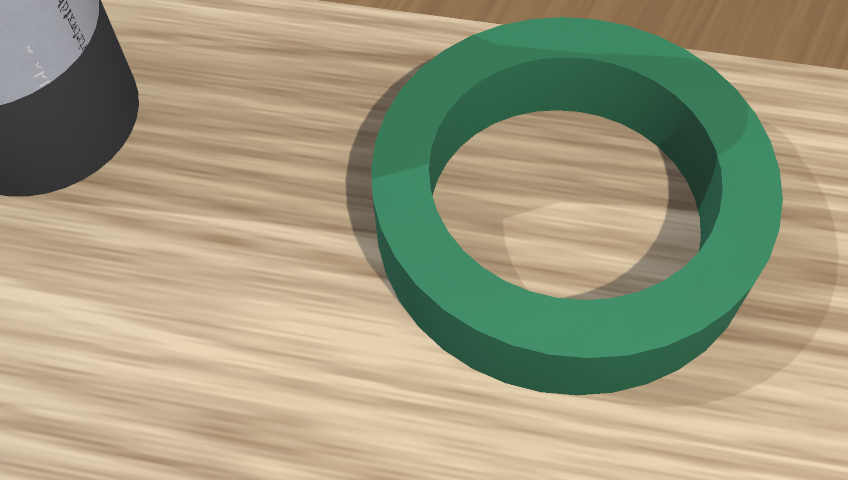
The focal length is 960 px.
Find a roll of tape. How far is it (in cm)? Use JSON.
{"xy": [618, 92], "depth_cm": 27.6}
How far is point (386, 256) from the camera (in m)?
0.250
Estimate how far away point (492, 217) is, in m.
0.271
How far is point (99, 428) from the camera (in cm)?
24.1
